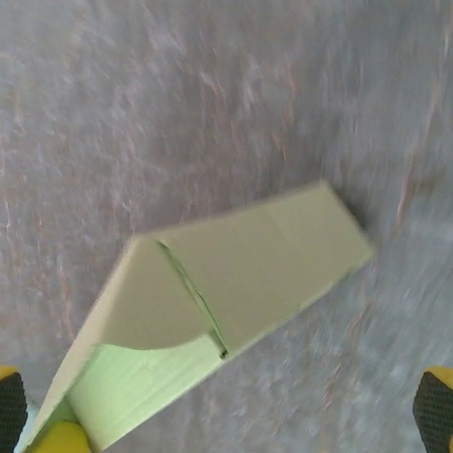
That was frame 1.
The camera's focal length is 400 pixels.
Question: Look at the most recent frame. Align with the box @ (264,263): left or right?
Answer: Right!

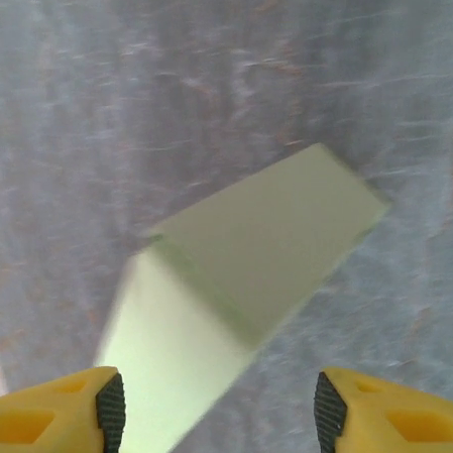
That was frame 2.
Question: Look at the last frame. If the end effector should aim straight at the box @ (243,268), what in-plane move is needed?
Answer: You'd go 0.7 centimeters to the right and 1.5 centimeters up.

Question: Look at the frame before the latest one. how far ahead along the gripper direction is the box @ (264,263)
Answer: 4.8 centimeters in the pointing direction.

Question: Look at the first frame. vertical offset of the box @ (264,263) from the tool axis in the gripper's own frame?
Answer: 0.5 centimeters up relative to the gripper axis.

